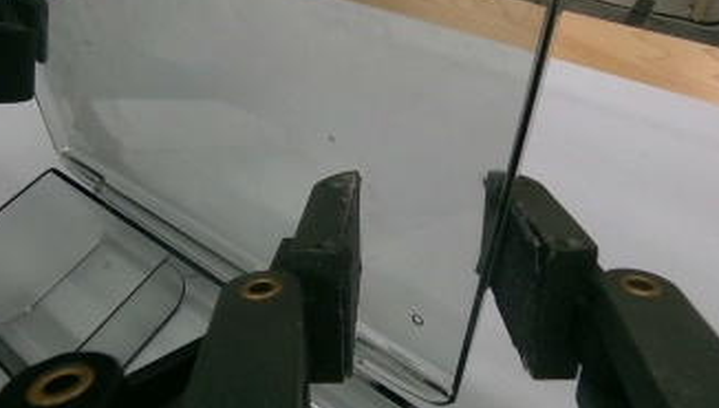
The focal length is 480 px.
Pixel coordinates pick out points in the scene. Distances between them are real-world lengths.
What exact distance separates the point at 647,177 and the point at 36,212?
25.3 cm

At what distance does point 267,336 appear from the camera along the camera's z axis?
0.06 metres

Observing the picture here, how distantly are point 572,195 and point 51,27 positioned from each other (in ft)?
0.68

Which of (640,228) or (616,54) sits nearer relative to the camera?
(640,228)

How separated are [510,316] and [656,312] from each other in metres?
0.03

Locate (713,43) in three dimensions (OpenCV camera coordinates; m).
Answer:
(0.907, -0.413, 1.148)

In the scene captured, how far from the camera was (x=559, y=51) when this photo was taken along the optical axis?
0.28m

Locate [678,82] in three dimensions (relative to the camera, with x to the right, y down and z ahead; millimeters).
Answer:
(176, -67, 250)

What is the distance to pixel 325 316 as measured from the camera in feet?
0.24

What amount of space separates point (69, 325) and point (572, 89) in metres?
0.25

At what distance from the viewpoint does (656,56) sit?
265 millimetres

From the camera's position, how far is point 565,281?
7.0 centimetres

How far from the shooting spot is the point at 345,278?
7.3cm

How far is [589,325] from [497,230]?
2.2cm

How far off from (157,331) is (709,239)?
8.62 inches

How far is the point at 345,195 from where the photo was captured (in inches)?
3.38

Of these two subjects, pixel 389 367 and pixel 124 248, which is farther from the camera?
pixel 124 248

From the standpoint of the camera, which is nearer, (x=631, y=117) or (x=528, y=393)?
(x=528, y=393)

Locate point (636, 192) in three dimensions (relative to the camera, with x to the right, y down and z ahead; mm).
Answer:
(117, -5, 193)

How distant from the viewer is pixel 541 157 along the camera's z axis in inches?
8.42

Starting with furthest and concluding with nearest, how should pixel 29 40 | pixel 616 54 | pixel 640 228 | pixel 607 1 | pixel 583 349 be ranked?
pixel 607 1, pixel 616 54, pixel 640 228, pixel 29 40, pixel 583 349

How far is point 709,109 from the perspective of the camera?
8.29 inches

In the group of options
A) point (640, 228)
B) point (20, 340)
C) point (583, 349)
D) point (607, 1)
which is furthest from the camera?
point (607, 1)
